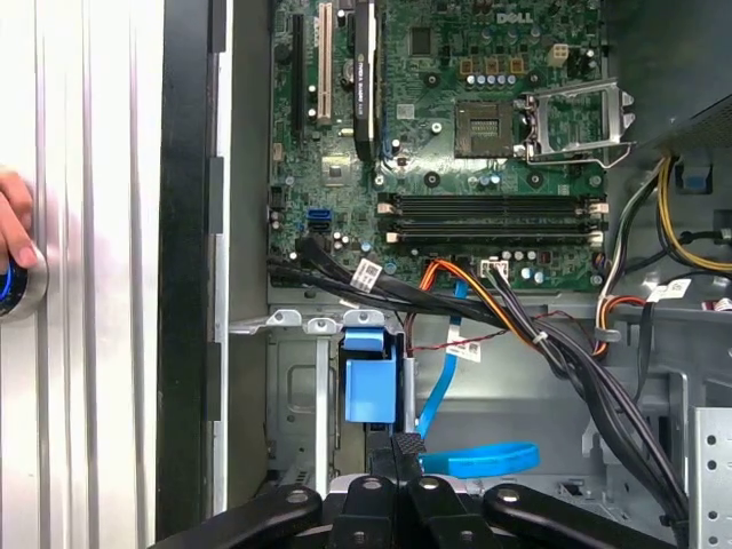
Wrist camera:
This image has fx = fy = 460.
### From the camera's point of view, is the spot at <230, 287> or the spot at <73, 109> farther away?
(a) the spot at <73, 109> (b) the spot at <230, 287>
(a)

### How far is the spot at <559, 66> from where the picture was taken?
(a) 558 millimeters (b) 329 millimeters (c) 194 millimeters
(b)

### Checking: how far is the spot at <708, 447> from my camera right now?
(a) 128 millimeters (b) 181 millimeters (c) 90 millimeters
(b)

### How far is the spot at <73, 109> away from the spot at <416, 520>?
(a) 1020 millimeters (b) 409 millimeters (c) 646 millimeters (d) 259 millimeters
(b)

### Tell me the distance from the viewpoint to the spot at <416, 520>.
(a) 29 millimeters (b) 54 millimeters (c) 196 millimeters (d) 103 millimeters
(d)

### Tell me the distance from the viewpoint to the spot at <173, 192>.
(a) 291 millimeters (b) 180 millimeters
(b)

